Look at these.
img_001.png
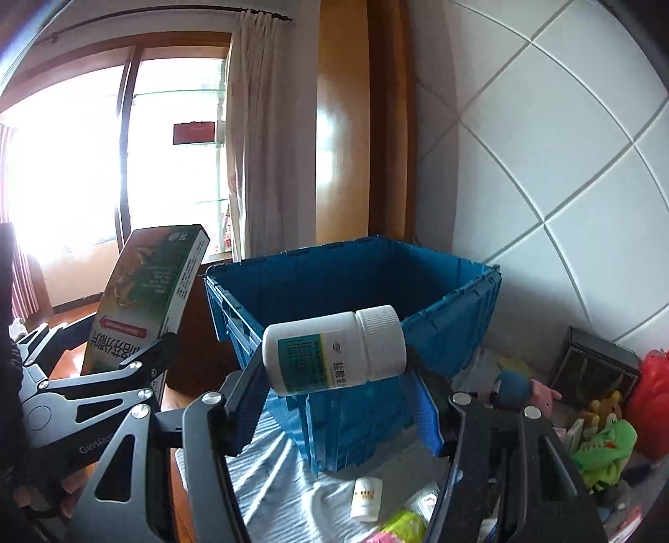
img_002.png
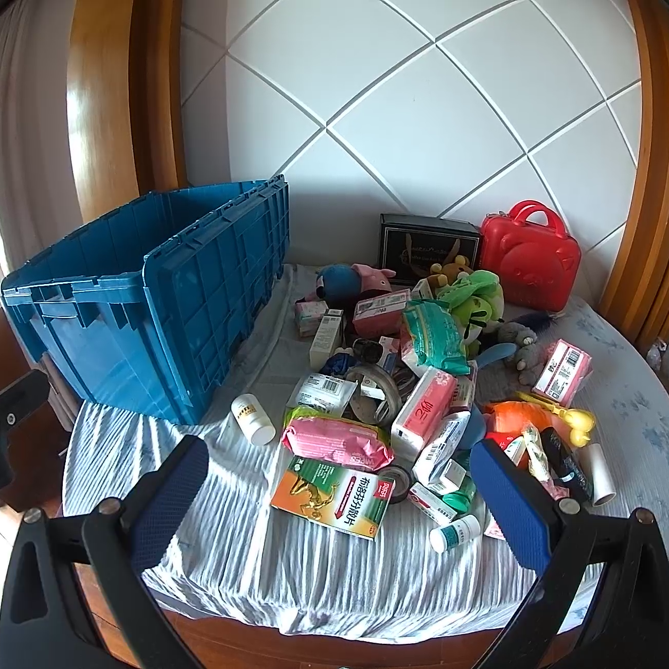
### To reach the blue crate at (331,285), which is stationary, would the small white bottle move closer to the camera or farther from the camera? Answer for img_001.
farther

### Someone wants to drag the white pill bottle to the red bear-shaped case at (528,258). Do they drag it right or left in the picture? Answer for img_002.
right

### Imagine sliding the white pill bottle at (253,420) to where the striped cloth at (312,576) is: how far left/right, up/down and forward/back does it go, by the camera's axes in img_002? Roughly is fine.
right: 4 inches; down: 7 inches; back: 6 inches

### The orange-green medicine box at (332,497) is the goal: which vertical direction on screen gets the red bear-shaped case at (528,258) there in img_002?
down

